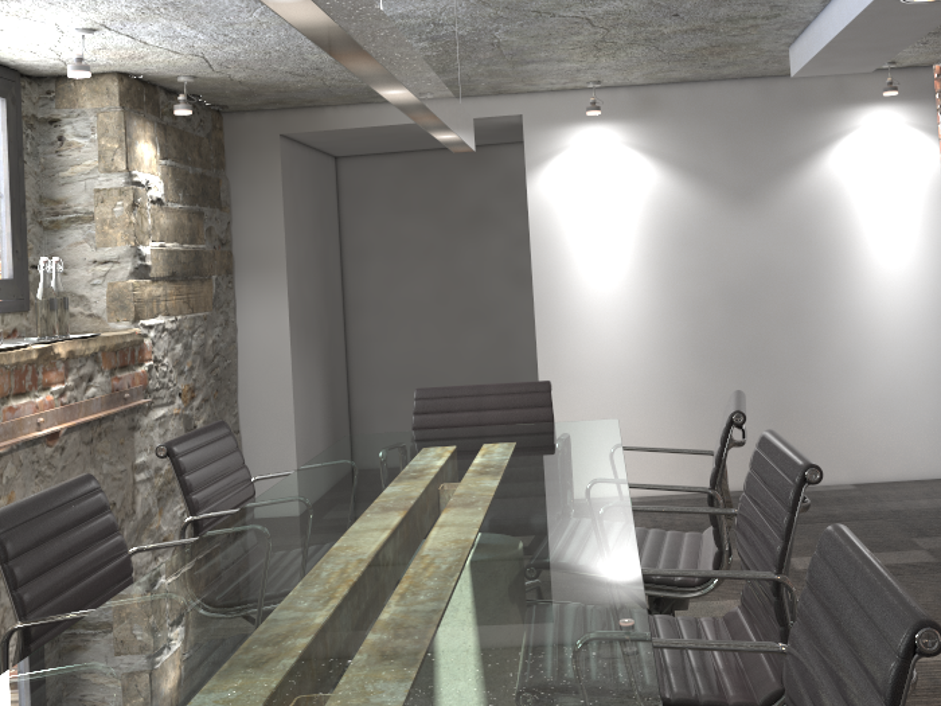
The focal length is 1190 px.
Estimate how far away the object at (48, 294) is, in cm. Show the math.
Opposite edges: (47, 256), (48, 341)
Real size ≈ 30.5 cm
Size in the image = √((48 - 47)² + (341 - 256)²) = 85 px
Distance = focal length × real size / size in the image = 1190 × 30.5 / 85 = 427.0 cm
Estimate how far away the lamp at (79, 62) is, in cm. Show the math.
Opposite edges: (84, 27), (78, 79)
Real size ≈ 18.2 cm
Size in the image = √((84 - 78)² + (79 - 27)²) = 52 px
Distance = focal length × real size / size in the image = 1190 × 18.2 / 52 = 416.5 cm
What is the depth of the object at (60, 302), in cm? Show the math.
Opposite edges: (59, 257), (62, 338)
Real size ≈ 30.0 cm
Size in the image = √((62 - 59)² + (338 - 257)²) = 81 px
Distance = focal length × real size / size in the image = 1190 × 30.0 / 81 = 440.7 cm
